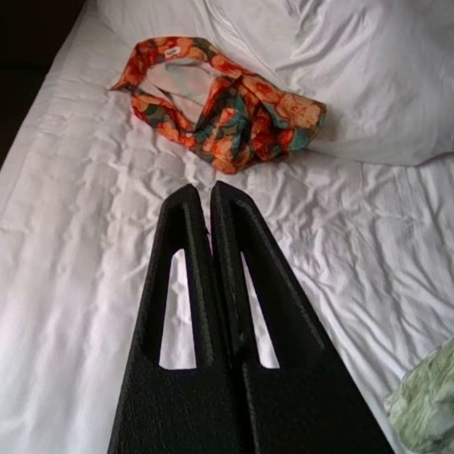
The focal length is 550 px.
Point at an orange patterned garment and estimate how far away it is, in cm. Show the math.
Pixel: (203, 99)
Endpoints: (191, 150), (238, 65)
Apparent size = √((238 - 191)² + (150 - 65)²) = 97 px
Actual size ≈ 20.1 cm
Depth = focal length · actual size / apparent size = 550 · 20.1 / 97 = 114.0 cm
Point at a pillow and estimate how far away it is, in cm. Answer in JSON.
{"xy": [433, 76], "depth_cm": 108.2}
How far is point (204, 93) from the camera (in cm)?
111.4
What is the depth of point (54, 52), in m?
2.164
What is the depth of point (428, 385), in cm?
55.2
